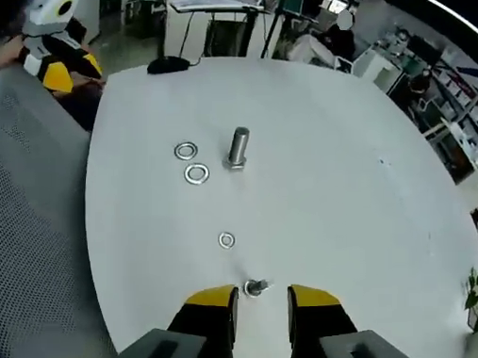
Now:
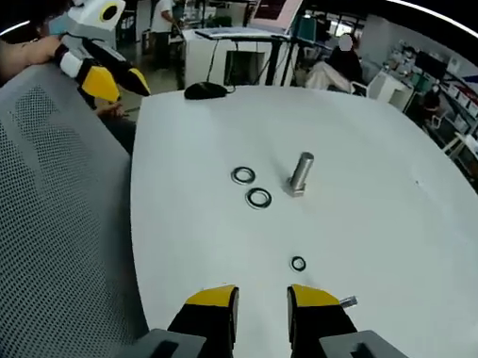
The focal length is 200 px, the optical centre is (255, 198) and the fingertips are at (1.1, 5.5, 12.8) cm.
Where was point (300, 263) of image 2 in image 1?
[229, 239]
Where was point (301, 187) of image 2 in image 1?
[240, 163]
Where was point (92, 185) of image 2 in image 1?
[52, 168]
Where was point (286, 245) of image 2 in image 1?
[216, 221]
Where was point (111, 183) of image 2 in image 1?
[70, 163]
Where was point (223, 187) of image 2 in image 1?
[165, 163]
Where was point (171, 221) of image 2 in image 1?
[115, 198]
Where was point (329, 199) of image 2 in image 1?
[270, 175]
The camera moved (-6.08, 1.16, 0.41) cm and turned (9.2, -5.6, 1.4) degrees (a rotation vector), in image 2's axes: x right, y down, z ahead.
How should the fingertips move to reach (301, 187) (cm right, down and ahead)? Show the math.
Same point in image 1: (240, 163)
Lens distortion: small
Corrected for the turn = (240, 163) rotated by (-9.2, 5.6, -1.4) degrees = (259, 196)
Shift in x = 259 - 301 = -42 px
Pixels from centre = 259 - 255 = 4 px
Depth = (focal length * move right - pixels from centre * move ahead) / shift = (200 * (-6.08) - 4 * 0.41) / (-42) = (-1216 - 1.64) / (-42) = -1217.64 / (-42) = 29.0 cm
Right of the camera = (x - centre x) * depth / focal length = (301 - 255) * 29.0 / 200 = 6.7 cm
Down from the camera = (y - centre y) * depth / focal length = (187 - 198) * 29.0 / 200 = -1.6 cm
Offset = (right, down, depth) - fingertips = (6.7, -1.6, 29.0) - (1.1, 5.5, 12.8) = (5.6, -7.1, 16.2) cm
Between the fingers? no
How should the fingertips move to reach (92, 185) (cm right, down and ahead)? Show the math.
Same point in image 1: (52, 168)
Lens distortion: too large to triangulate
Estimated depth ≈ 19.7 cm
Right of the camera ≈ -21.3 cm
Down from the camera ≈ -1.8 cm
Offset = (right, down, depth) - fingertips = (-21.3, -1.8, 19.7) - (1.1, 5.5, 12.8) = (-22.4, -7.3, 6.9) cm
Between the fingers? no
